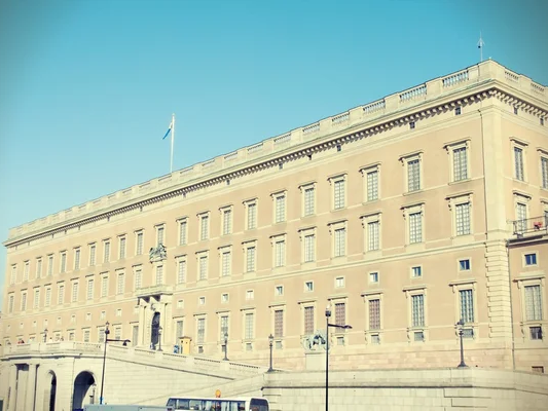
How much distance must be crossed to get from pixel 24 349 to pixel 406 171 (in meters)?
38.3

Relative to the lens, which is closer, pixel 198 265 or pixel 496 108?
pixel 496 108

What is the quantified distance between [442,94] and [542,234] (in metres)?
11.8

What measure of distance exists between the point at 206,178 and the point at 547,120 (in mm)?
31227

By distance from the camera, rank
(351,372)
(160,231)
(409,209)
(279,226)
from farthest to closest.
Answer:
(160,231) > (279,226) > (409,209) > (351,372)

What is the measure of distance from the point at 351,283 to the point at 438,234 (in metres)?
8.18

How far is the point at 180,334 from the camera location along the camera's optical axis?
243ft

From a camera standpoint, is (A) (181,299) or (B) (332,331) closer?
(B) (332,331)

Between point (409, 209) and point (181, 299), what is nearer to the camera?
point (409, 209)

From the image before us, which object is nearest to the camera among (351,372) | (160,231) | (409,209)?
(351,372)

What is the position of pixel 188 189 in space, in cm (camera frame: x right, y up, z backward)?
(-799, 149, -7649)

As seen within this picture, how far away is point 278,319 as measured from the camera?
63537 mm

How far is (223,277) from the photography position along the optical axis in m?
70.3

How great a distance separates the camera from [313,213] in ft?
205

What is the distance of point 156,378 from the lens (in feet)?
207

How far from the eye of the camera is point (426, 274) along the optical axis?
173 feet

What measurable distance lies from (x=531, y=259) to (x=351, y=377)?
12.6 metres

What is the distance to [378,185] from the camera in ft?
188

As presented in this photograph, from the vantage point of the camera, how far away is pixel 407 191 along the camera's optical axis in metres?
55.2

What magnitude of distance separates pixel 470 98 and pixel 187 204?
32887 millimetres

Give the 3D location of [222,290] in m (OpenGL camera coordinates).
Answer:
(-4.40, -7.27, -70.02)

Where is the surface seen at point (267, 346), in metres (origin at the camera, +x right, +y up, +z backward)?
(-0.48, -10.96, -63.40)

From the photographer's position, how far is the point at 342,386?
46570 mm
